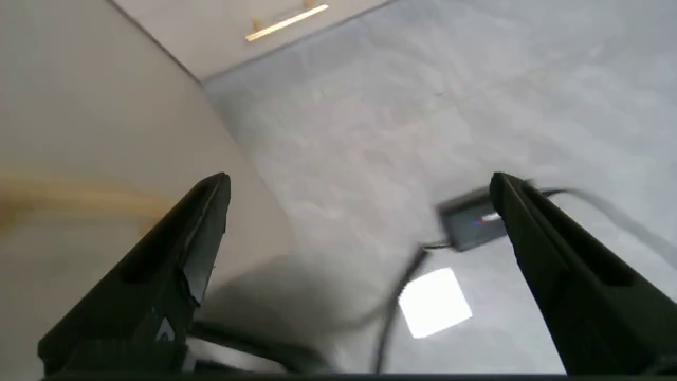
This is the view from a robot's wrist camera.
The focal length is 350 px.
the spot at x=538, y=128 camera distance: 79.2 centimeters
the small dark box at x=477, y=220 → the spot at x=396, y=18 length: 50.0 centimeters
depth to the small dark box at x=477, y=220: 74.4 centimeters
estimated 3D distance, the spot at x=313, y=204 to the spot at x=458, y=326: 41.5 centimeters
3D distance between the spot at x=502, y=22 and the spot at x=614, y=150: 38.9 centimeters
sensor-to-spot at x=313, y=204 distance: 78.5 centimeters
